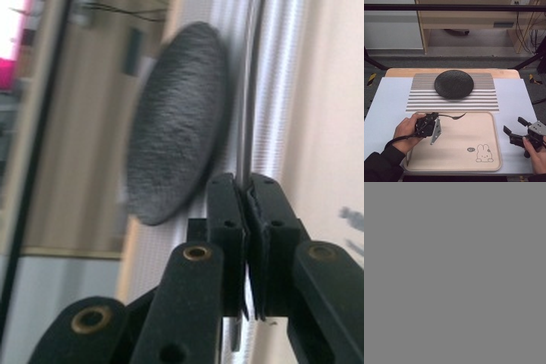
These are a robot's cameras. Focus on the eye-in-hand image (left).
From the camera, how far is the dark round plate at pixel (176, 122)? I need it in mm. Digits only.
347

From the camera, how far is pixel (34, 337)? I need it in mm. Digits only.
1285

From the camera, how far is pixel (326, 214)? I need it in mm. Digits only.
175

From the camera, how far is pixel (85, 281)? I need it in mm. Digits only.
1372

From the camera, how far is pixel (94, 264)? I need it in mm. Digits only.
1389

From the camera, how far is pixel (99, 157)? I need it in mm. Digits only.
1428

